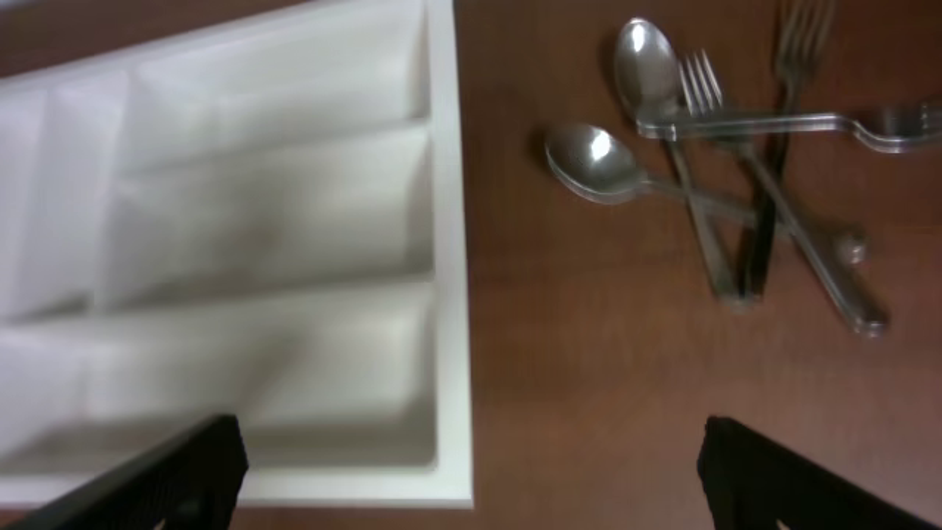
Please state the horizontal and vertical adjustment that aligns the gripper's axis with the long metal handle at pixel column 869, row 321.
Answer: Go 21.9cm right and 6.5cm down.
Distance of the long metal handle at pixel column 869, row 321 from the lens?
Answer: About 25.8cm from the camera.
